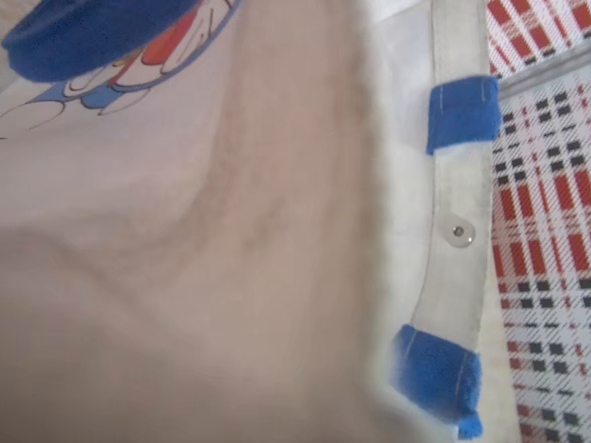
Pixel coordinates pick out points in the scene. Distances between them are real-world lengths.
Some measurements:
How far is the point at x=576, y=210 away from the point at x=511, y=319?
0.248 m
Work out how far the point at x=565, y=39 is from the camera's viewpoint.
0.705 m
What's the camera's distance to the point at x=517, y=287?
0.771 m
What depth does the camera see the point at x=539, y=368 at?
0.722 m
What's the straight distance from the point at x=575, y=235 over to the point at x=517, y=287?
0.146 m
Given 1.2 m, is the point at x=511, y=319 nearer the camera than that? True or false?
True
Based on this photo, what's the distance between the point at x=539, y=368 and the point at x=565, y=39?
0.629 m
